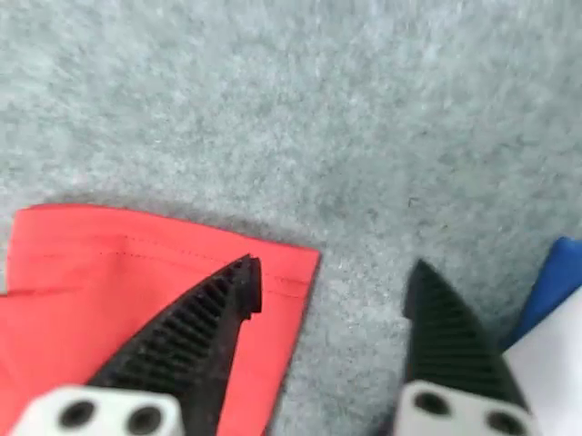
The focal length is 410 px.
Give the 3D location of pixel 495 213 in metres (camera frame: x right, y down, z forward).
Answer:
(0.073, 0.001, 0.144)

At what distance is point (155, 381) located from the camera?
81mm

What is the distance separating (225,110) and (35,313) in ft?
0.348

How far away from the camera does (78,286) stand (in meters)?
0.155

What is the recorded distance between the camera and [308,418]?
0.169m

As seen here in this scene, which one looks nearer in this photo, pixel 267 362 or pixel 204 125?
pixel 204 125

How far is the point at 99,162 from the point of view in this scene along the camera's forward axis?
0.468ft

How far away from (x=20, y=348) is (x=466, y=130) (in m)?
0.181

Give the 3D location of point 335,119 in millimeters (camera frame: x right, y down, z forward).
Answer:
(16, -31, 137)

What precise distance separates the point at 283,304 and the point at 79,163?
8.8 centimetres

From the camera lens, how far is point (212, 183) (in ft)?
0.472

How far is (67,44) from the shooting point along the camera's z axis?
0.435 feet

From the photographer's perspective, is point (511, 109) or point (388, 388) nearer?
point (511, 109)

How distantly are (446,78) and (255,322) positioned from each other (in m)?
0.109

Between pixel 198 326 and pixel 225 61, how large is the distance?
8.3 centimetres

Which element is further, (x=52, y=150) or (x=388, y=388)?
(x=388, y=388)

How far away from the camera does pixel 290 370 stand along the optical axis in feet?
0.536

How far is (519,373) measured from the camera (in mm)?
127

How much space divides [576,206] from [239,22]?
12.9 centimetres

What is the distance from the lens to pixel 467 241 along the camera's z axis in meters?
0.147

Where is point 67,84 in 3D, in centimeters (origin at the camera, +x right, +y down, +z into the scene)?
(-7.1, -4.2, 13.6)
